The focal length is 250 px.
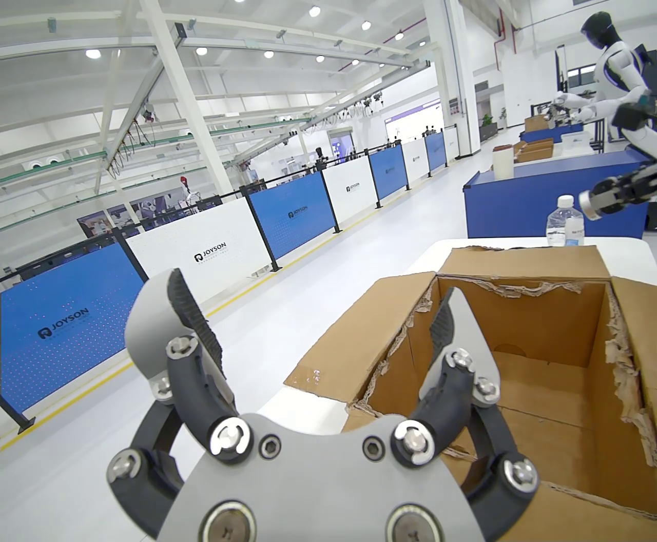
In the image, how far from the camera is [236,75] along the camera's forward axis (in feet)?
22.34

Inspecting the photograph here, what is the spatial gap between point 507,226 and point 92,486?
2466 mm

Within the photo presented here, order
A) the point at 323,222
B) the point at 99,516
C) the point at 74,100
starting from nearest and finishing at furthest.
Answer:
the point at 99,516, the point at 323,222, the point at 74,100

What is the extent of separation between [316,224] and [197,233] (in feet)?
5.42

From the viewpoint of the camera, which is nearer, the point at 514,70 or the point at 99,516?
the point at 99,516

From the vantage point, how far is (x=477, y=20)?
345.21 inches

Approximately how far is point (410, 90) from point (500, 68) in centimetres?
579.2

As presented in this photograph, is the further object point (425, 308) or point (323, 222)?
point (323, 222)

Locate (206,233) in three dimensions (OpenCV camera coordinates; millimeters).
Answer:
(-1275, -498, 2759)

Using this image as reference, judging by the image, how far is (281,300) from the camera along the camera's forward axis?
2.50 m

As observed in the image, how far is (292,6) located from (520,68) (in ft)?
34.72

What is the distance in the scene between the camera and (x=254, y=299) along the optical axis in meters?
2.73

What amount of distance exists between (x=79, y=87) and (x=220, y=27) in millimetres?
3686

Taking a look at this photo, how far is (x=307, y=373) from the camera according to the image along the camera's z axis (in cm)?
31.8

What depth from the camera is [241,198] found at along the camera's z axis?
115.66 inches

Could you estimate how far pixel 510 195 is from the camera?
101.7 cm

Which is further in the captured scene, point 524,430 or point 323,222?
point 323,222

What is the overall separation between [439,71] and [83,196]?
39.599ft

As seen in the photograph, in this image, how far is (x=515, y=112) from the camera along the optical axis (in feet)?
33.80

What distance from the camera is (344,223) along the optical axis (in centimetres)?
444.7

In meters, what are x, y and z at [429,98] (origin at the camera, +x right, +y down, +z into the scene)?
(3.851, -6.257, 8.319)

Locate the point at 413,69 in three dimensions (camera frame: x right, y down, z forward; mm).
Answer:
(2934, -6469, 7296)

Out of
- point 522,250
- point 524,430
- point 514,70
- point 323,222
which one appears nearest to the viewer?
point 524,430
